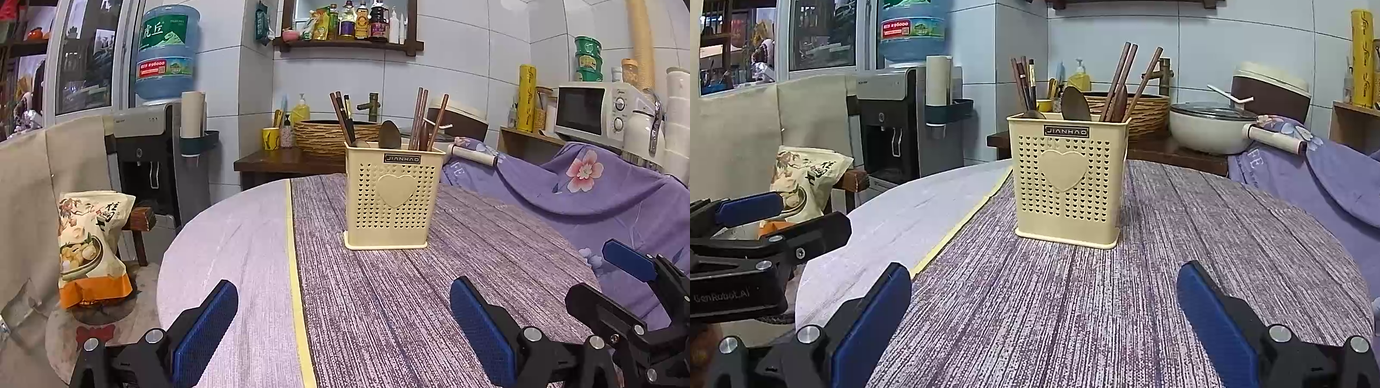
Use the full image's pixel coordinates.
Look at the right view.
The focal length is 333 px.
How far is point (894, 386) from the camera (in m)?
0.185
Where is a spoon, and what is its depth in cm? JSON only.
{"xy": [1074, 103], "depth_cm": 41.8}
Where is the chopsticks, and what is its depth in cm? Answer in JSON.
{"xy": [1121, 81], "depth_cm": 40.8}
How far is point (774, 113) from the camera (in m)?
0.843
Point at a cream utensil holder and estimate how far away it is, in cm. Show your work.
Position in the image: (1068, 181)
Edge pixels: (1013, 173), (1122, 184)
Size in the image = sqrt((1122 - 1013)**2 + (184 - 173)**2) = 110 px
Real size ~ 13.2 cm
Depth = focal length * real size / size in the image = 333 * 13.2 / 110 = 40.0 cm
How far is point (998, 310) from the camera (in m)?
0.284
